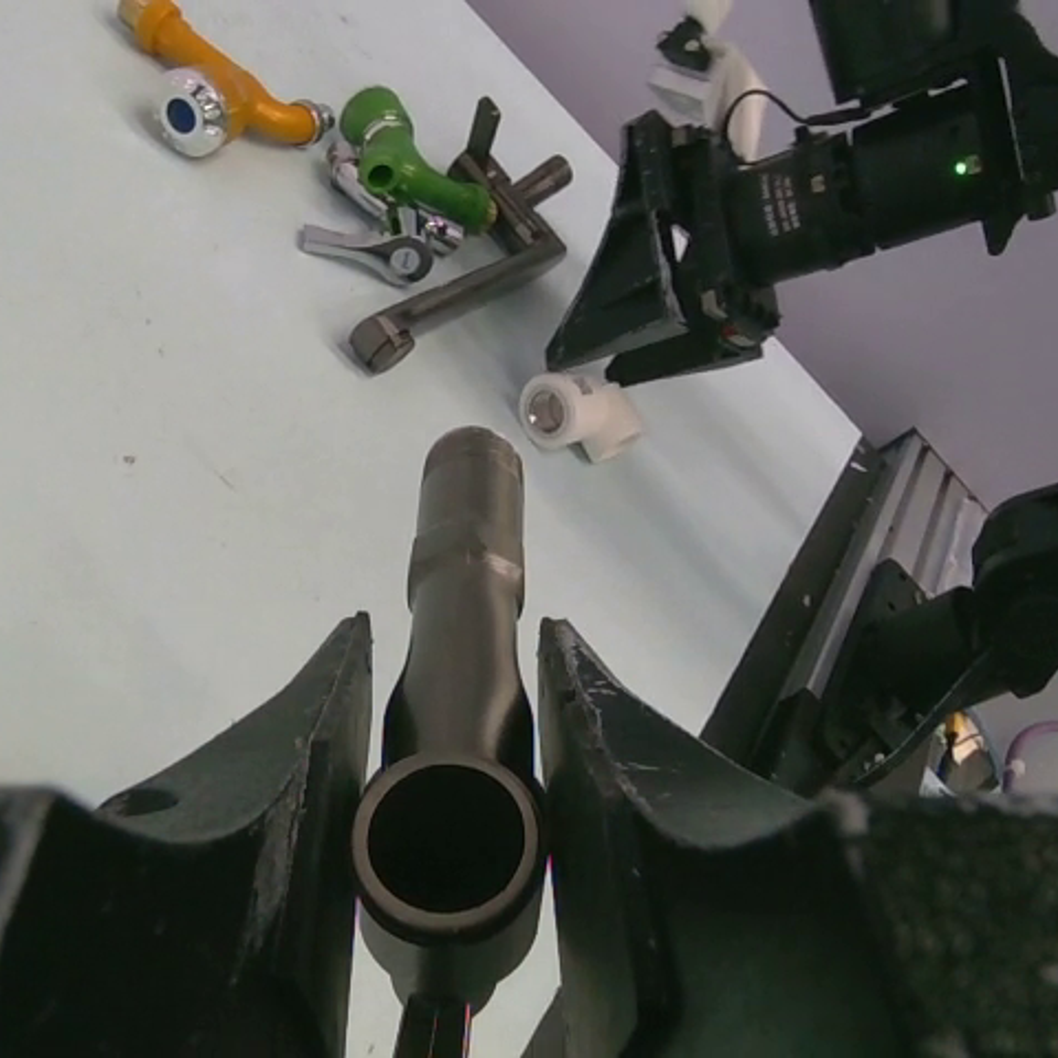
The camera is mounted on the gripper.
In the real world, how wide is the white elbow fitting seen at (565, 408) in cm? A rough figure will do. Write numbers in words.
three centimetres
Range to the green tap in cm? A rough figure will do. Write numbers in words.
forty-seven centimetres
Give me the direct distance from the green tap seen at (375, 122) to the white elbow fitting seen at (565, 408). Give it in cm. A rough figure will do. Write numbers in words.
nineteen centimetres
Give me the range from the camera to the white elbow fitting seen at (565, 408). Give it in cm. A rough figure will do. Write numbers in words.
forty-four centimetres
